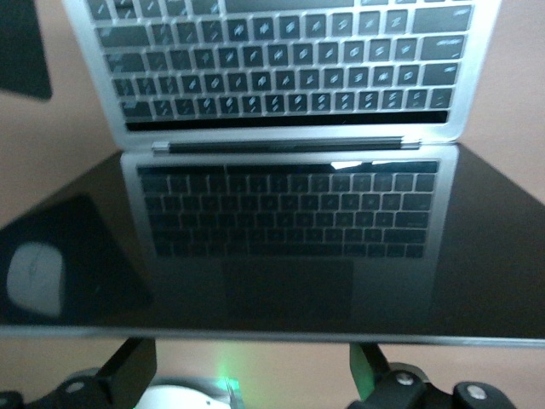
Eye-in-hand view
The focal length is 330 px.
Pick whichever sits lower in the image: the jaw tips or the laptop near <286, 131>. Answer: The jaw tips are lower in the image.
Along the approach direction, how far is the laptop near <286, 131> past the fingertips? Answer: Close to 0.128 m.
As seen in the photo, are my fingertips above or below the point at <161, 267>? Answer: In the photo, the fingertips are below the point at <161, 267>.
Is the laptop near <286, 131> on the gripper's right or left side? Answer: Pretty sure it's right.
